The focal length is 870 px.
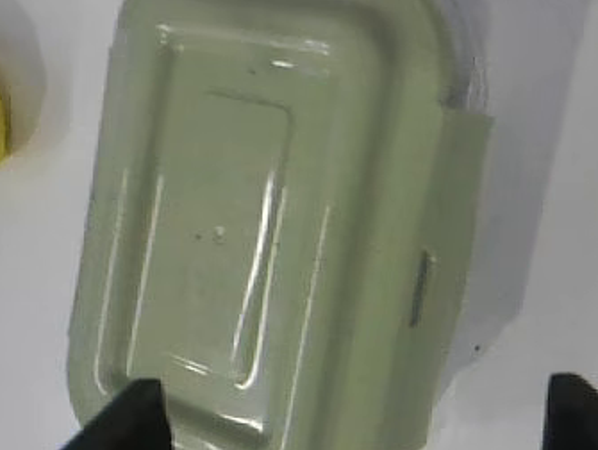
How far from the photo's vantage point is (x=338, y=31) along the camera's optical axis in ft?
0.646

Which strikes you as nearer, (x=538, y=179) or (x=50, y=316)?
(x=538, y=179)

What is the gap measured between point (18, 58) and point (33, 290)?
3.44 inches

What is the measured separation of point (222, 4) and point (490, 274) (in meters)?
0.100

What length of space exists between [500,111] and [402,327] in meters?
0.073

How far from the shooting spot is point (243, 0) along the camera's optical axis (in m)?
0.212

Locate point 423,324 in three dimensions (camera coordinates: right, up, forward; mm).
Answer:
(29, -23, 201)

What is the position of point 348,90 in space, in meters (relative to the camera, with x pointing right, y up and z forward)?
(0.011, 0.030, 0.196)

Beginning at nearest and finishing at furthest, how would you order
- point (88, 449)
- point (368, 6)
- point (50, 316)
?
1. point (88, 449)
2. point (368, 6)
3. point (50, 316)

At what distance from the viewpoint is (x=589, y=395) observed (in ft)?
0.352

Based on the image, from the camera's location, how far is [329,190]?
199mm

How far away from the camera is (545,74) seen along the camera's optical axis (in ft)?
0.749

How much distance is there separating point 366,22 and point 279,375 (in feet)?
0.277

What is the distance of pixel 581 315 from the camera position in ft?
0.736

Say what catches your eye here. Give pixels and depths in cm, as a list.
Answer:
- lunch box (265, 213): 21.0 cm

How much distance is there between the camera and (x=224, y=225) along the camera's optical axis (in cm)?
21.7

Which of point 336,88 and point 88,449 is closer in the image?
point 88,449

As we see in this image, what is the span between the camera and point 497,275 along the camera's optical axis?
0.237 metres
